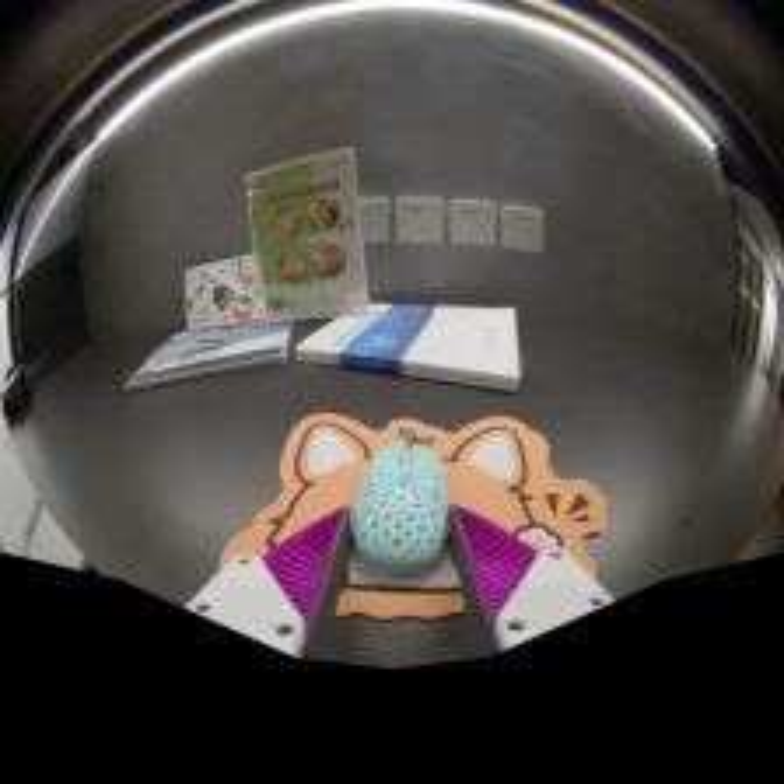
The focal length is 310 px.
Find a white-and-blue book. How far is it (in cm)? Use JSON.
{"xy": [470, 348], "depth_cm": 39.4}
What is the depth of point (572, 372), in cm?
38.0
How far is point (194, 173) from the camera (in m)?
0.455
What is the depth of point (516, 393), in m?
0.335
